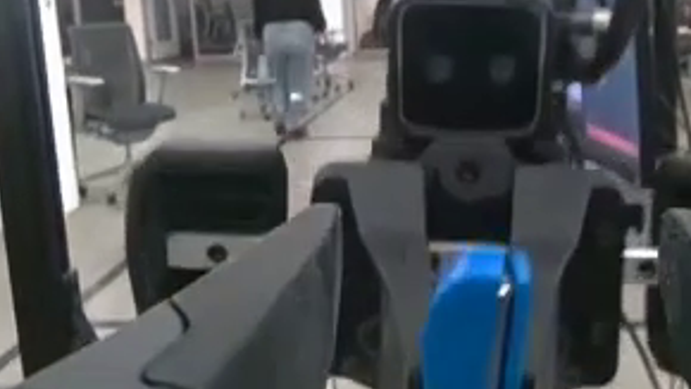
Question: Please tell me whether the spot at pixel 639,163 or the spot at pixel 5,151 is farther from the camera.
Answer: the spot at pixel 639,163

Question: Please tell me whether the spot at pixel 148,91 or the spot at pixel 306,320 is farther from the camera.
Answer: the spot at pixel 148,91

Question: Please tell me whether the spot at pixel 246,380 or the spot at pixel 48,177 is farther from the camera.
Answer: the spot at pixel 48,177

